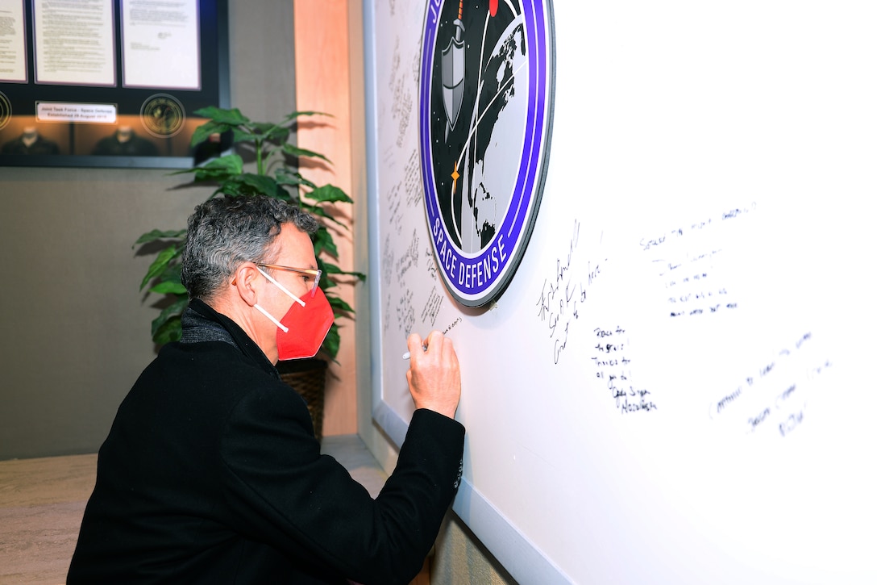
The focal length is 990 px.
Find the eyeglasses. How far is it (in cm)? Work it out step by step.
Pixel: (299, 271)
Edges: (256, 264), (319, 280)
Size in the image = sqrt((319 - 256)^2 + (280 - 264)^2) = 65 px
Physical size: about 8.7 cm
Distance = focal length * physical size / size in the image = 990 * 8.7 / 65 = 132.5 cm
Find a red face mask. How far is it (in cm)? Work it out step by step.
Pixel: (301, 324)
Edges: (298, 358), (317, 288)
Size in the image = sqrt((317 - 298)^2 + (358 - 288)^2) = 73 px
Physical size: about 9.7 cm
Distance = focal length * physical size / size in the image = 990 * 9.7 / 73 = 131.5 cm
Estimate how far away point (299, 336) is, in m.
1.31
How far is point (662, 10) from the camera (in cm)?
86.5
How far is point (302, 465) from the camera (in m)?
1.09
